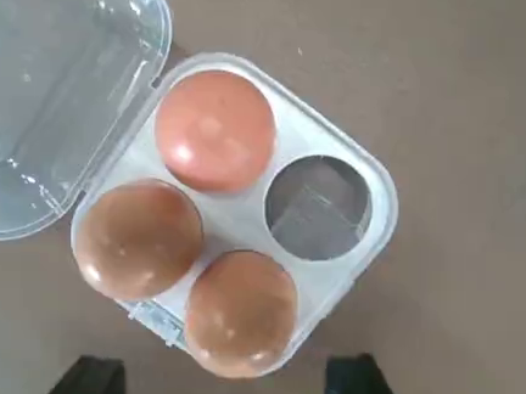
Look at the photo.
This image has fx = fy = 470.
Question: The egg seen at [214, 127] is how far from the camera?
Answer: It's about 14.9 cm away.

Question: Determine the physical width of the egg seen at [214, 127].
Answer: About 4.2 cm.

